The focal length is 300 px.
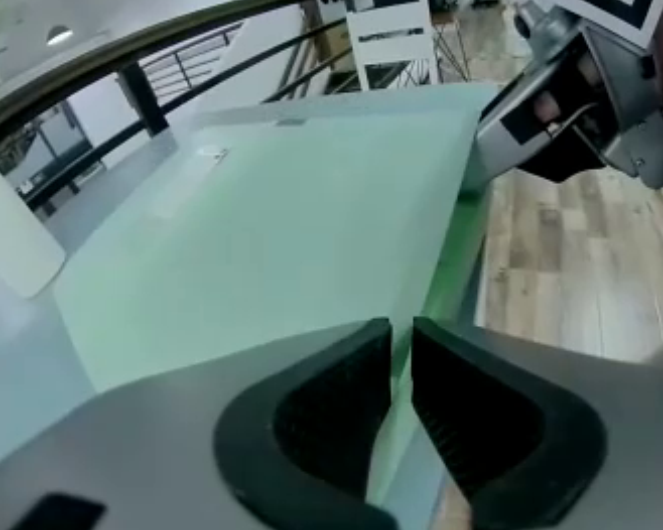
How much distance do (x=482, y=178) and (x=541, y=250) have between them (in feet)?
3.368

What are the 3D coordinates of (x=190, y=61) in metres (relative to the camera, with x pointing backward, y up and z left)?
(-4.294, 3.216, 2.570)

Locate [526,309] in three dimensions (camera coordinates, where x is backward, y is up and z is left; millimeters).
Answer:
(-862, -172, -599)

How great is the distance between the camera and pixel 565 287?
2.764ft

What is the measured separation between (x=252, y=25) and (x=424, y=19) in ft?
7.887

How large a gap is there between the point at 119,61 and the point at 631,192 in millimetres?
1894

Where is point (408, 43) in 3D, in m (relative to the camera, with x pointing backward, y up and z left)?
(-0.946, 0.857, -0.276)

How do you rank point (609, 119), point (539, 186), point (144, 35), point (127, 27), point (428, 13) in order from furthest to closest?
point (127, 27) > point (539, 186) > point (428, 13) > point (144, 35) > point (609, 119)

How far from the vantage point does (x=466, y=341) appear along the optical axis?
3.43 inches

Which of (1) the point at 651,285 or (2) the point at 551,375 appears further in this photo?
(1) the point at 651,285

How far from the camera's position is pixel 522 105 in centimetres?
12.1

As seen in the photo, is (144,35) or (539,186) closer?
(144,35)

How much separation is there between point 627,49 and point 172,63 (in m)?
6.186

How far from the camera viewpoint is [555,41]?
0.096m

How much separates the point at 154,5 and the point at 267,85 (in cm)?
313.2

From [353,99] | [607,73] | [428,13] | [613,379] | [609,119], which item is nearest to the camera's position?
[613,379]

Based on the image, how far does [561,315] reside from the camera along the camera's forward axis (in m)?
0.802

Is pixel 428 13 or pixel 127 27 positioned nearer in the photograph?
pixel 428 13

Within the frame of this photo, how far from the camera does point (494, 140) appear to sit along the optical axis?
141 mm

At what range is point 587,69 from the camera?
0.093m

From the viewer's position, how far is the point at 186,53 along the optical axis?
13.688 feet

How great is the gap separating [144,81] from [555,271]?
4.680 ft

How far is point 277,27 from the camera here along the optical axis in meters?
2.567
